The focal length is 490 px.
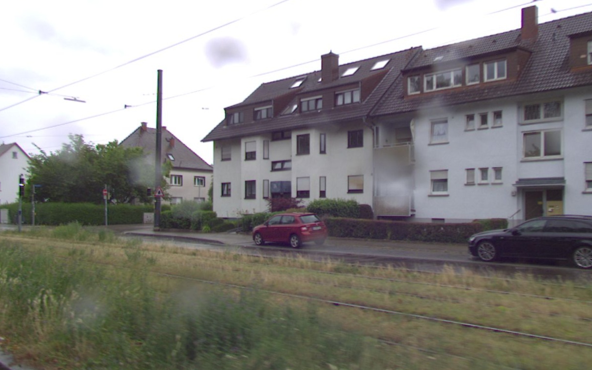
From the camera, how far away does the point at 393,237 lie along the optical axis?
22361 millimetres

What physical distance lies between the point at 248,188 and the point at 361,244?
14561mm

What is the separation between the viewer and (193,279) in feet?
37.7

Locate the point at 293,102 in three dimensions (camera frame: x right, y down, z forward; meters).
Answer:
(-0.19, -5.94, 36.91)

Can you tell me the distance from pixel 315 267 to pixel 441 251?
9.25 meters

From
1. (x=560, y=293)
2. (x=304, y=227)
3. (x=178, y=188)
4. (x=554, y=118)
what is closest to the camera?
(x=560, y=293)

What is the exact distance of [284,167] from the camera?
118ft

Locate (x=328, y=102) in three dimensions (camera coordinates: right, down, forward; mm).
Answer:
(2175, -5217, 32096)

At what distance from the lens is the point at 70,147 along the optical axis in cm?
5043

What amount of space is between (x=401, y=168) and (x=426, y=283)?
17440 mm

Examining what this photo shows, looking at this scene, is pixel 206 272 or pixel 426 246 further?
pixel 426 246

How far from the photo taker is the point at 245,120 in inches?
1486

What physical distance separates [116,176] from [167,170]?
10.1 meters

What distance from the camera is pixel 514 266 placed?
14.3m

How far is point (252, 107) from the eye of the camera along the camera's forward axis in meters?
37.3

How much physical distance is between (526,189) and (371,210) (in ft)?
27.1

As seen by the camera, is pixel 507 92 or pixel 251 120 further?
pixel 251 120

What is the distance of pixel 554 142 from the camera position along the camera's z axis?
2239cm

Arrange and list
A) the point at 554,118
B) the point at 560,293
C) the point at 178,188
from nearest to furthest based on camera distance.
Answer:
the point at 560,293 < the point at 554,118 < the point at 178,188

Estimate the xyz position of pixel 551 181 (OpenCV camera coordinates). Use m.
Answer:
(12.04, -0.18, 22.53)

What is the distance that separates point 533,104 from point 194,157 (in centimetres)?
5389

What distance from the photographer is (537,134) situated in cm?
2331

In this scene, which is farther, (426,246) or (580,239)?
(426,246)
